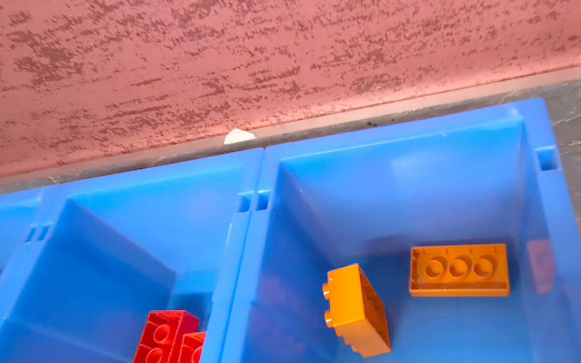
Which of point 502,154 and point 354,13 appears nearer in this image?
point 502,154

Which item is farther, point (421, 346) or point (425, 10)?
point (425, 10)

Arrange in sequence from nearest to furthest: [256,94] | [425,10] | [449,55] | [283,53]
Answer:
[425,10], [449,55], [283,53], [256,94]

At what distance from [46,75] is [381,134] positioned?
391mm

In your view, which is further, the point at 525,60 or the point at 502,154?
the point at 525,60

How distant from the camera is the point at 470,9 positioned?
318 mm

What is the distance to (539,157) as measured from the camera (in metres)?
0.17

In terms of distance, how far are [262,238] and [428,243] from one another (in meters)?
0.12

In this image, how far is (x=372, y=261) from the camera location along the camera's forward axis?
0.935 feet

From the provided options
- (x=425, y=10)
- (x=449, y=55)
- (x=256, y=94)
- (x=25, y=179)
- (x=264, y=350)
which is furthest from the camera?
(x=25, y=179)

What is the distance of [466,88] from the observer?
14.23 inches

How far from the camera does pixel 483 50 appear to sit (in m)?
0.34

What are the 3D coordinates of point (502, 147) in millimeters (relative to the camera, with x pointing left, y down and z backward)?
(-110, -17, -192)

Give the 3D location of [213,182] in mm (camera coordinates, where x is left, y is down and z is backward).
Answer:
(44, 2, -258)

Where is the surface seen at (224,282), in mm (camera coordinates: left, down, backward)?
(30, 46, -197)

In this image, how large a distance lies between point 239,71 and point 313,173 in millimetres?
214

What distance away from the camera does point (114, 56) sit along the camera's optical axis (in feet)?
1.41

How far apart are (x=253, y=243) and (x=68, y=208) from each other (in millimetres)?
151

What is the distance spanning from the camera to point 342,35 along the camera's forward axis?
1.180 feet

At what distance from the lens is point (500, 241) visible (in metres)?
0.24

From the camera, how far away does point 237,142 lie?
46.6cm

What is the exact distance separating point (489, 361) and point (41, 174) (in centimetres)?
55.2
